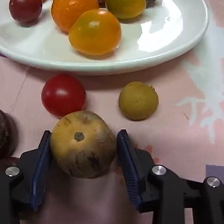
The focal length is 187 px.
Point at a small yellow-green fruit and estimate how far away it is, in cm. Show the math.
Pixel: (138, 100)
Edge pixels: (130, 119), (146, 83)
Apparent size = sqrt((146 - 130)^2 + (119 - 83)^2) = 39 px
Real size ≈ 2.7 cm
Depth = focal length * real size / apparent size = 187 * 2.7 / 39 = 12.9 cm
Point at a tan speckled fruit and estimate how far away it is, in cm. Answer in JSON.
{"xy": [83, 144], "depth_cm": 9.8}
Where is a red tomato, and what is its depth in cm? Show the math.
Pixel: (63, 95)
Edge pixels: (41, 101), (83, 87)
Apparent size = sqrt((83 - 41)^2 + (101 - 87)^2) = 44 px
Real size ≈ 3.0 cm
Depth = focal length * real size / apparent size = 187 * 3.0 / 44 = 12.8 cm
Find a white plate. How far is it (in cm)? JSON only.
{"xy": [180, 24], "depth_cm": 17.5}
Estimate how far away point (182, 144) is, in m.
0.116
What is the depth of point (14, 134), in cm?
13.0
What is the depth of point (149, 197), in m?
0.065
